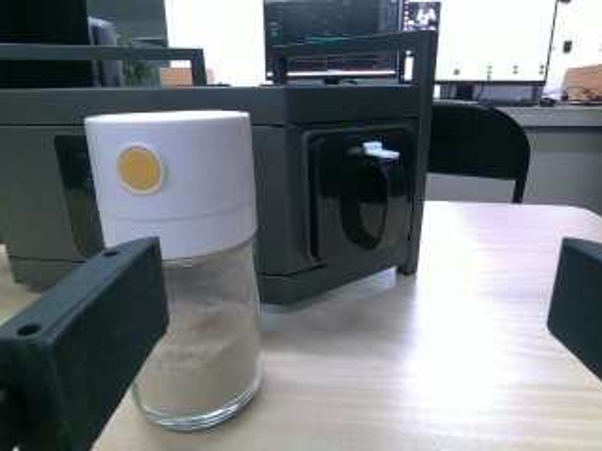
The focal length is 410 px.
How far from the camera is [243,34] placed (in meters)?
3.696

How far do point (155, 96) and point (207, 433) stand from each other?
6.71 inches

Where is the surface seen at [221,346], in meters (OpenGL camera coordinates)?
(-0.030, -0.046, -0.158)

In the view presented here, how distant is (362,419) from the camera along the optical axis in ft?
0.544

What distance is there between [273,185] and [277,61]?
0.220 metres

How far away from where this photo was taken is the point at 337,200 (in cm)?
22.8

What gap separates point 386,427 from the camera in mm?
161

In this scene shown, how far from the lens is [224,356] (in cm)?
16.0

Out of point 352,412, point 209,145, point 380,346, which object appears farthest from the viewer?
point 380,346

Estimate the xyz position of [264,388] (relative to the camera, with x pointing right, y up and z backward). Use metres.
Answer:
(-0.016, -0.073, -0.185)

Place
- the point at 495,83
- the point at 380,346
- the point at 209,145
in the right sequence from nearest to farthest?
the point at 209,145 < the point at 380,346 < the point at 495,83

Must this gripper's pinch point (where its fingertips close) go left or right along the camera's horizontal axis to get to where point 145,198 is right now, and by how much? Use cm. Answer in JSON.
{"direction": "left", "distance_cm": 6.4}

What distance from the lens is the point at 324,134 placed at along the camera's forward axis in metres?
0.220

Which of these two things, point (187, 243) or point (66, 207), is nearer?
point (187, 243)

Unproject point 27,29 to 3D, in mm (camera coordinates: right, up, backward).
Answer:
(-896, 645, -1373)

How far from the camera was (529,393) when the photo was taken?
17.7 centimetres

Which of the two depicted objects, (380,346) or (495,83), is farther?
(495,83)

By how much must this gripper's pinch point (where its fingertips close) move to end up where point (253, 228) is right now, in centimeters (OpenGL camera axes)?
(-3.2, 0.5, -4.6)

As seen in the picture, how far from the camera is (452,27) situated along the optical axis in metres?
1.676

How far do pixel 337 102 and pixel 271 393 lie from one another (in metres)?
0.152

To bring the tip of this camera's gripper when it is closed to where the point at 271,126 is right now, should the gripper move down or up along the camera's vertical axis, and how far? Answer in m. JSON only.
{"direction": "up", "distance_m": 0.057}

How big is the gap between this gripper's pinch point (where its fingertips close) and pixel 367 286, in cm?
18.0

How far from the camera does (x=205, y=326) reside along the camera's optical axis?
0.154m

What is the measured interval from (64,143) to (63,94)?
0.028 m

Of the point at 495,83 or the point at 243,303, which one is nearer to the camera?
the point at 243,303

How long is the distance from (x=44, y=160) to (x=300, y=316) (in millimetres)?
183

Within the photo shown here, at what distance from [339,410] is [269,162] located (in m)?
0.125
